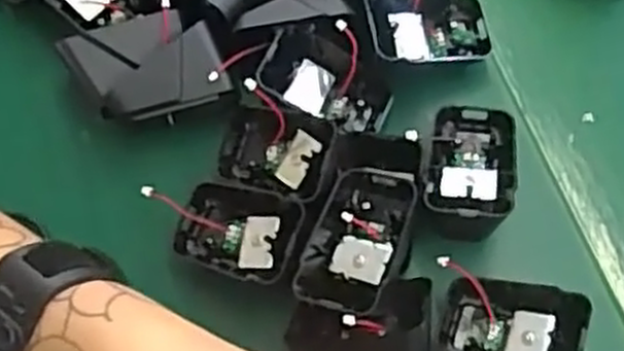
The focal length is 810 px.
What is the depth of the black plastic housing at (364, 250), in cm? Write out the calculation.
Edge pixels: (380, 169), (338, 311)
True size ≈ 7.1 cm
Apparent size = sqrt((380 - 338)^2 + (311 - 169)^2) = 148 px
Distance from the camera = focal length * true size / apparent size = 810 * 7.1 / 148 = 38.9 cm
